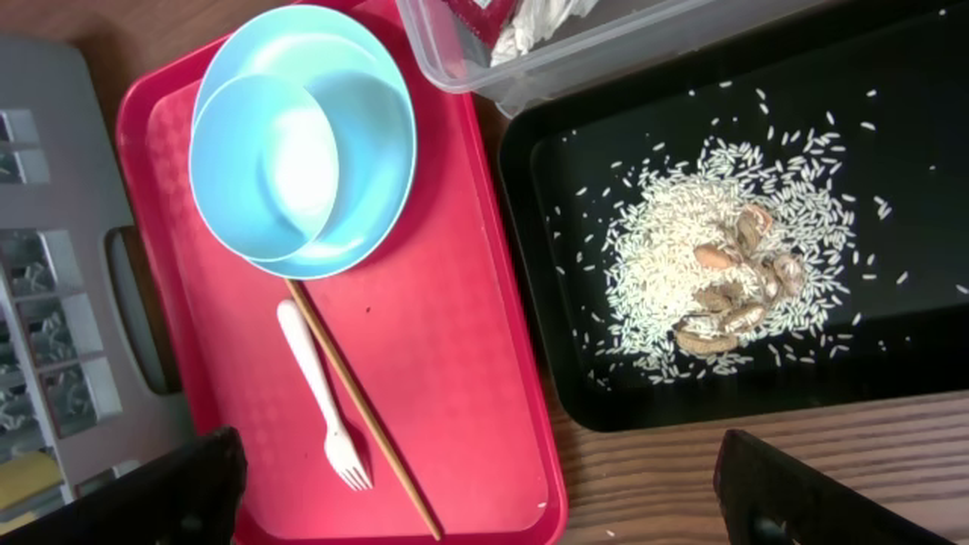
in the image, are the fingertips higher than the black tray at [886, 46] no
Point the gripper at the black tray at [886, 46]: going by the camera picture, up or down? up
